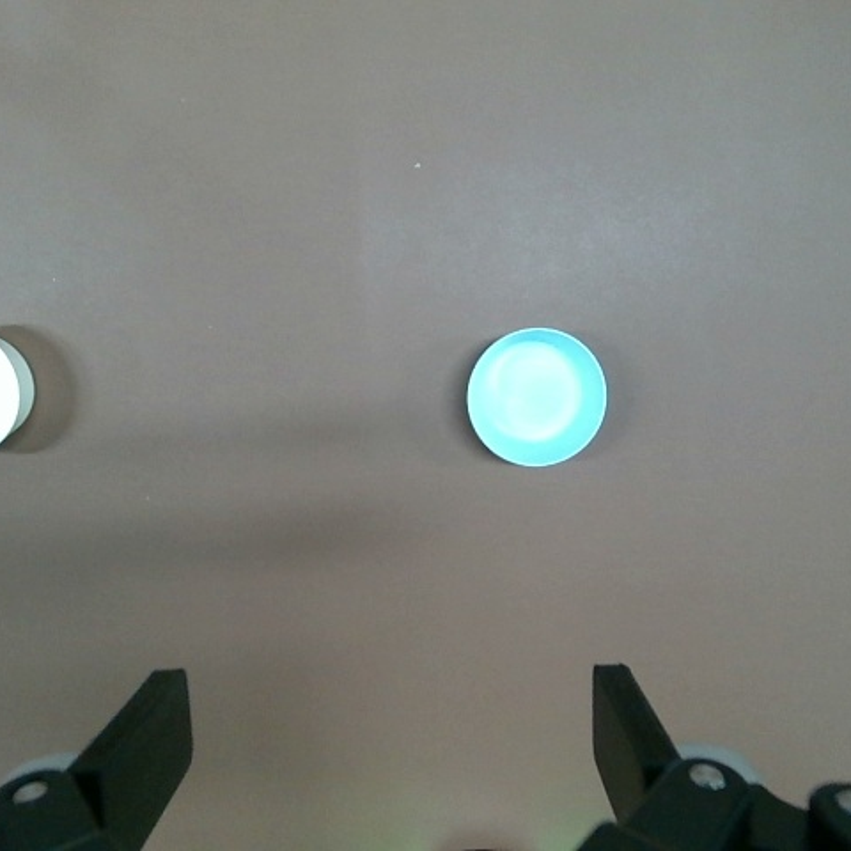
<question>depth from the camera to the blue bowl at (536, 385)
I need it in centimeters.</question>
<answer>62.9 cm.</answer>
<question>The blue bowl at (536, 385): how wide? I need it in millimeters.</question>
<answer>122 mm.</answer>
